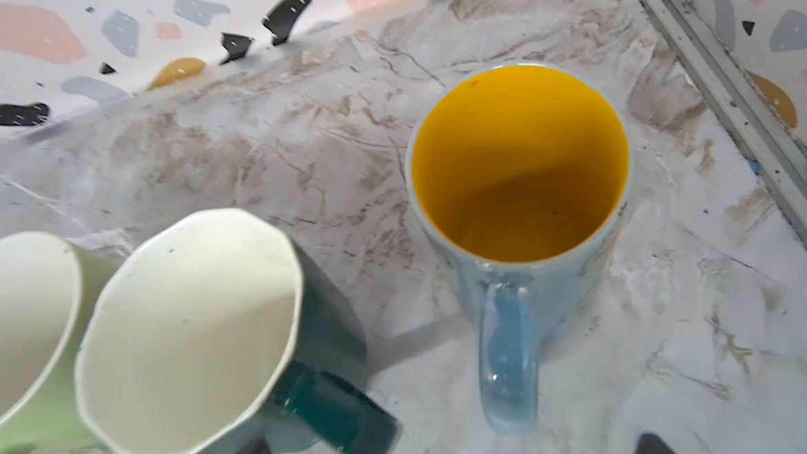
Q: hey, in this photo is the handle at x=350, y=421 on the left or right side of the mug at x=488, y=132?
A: left
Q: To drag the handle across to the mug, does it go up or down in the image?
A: up
